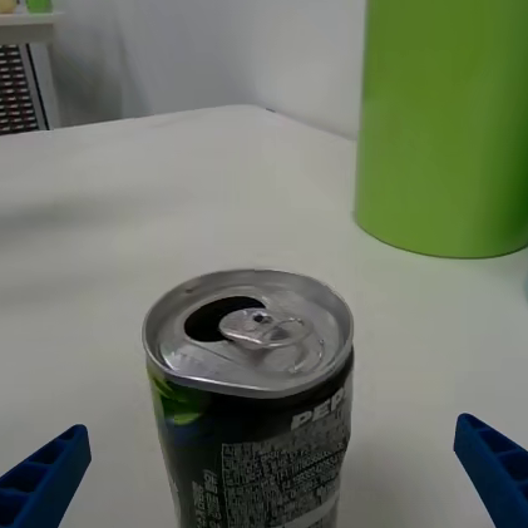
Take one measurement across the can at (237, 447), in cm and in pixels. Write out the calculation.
Physical size ≈ 4.9 cm
Opposite edges: (164, 459), (350, 430)
Size in the image = √((350 − 164)² + (459 − 430)²) = 188 px
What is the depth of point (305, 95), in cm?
71.1
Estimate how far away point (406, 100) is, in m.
0.330
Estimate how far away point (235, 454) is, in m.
0.112
